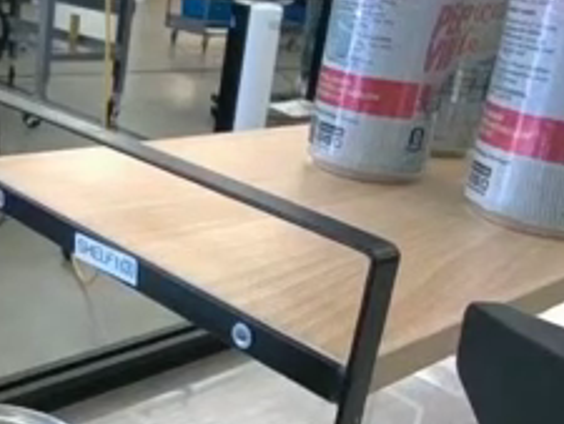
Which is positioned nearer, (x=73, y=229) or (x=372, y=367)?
(x=372, y=367)

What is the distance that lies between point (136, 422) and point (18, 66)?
450.2 cm

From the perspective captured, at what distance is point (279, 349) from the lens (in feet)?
0.756

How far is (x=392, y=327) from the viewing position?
0.257m

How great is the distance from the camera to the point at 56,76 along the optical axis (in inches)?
188.93

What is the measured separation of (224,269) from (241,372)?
0.258 meters

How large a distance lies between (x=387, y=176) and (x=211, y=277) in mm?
170

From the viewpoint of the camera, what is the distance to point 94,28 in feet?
16.358

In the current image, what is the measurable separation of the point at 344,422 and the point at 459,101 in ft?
0.856

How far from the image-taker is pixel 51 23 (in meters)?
4.523

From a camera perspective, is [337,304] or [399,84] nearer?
[337,304]

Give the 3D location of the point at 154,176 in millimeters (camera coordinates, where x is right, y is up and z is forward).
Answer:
(-55, 15, 347)

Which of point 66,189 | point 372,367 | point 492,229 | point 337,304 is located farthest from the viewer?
point 492,229

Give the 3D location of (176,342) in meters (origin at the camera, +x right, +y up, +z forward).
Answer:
(-0.065, -0.080, 0.503)

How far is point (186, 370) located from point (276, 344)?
0.283 meters

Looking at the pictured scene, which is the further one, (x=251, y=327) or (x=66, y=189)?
(x=66, y=189)

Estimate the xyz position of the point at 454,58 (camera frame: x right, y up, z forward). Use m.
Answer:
(0.077, 0.071, 0.403)

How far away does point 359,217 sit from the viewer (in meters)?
0.355

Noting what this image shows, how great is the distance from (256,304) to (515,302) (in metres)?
0.101

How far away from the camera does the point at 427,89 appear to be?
15.51 inches

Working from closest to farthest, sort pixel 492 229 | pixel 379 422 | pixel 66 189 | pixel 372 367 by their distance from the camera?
pixel 372 367 < pixel 66 189 < pixel 492 229 < pixel 379 422

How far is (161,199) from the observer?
32.0 cm

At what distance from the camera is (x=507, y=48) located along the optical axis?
1.185 ft
